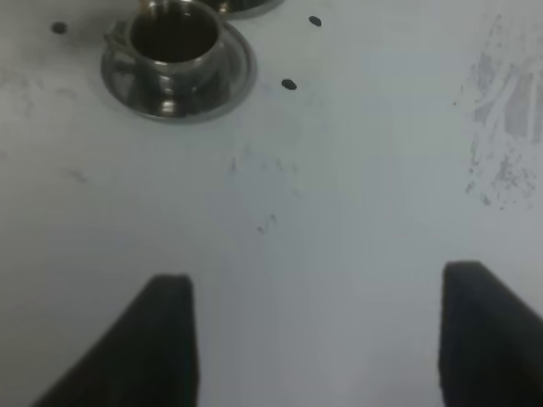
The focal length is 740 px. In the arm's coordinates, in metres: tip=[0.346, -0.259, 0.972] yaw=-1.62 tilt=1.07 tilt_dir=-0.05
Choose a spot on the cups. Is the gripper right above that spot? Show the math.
Cups: at (180, 74)
Going straight down, the gripper lands: below the image
Gap right in the image ≈ -0.066 m
Gap up in the image ≈ 0.241 m
Image right, in the arm's axes = (cos(yaw), sin(yaw)) = (cos(-1.62), sin(-1.62)) = (-0.049, -0.999)
Image up, in the arm's axes = (-sin(yaw), cos(yaw)) = (0.999, -0.049)
Move = gap right · image right + gap up · image up = -0.066 · (-0.049, -0.999) + 0.241 · (0.999, -0.049) = (0.244, 0.054) m
Target = tip + move = (0.346, -0.259) + (0.244, 0.054) = (0.590, -0.205) m
Length of the move = √(0.244² + 0.054²) = 0.250 m
Lined up (within 0.02 m)? 0.250 ≥ 0.02, so no
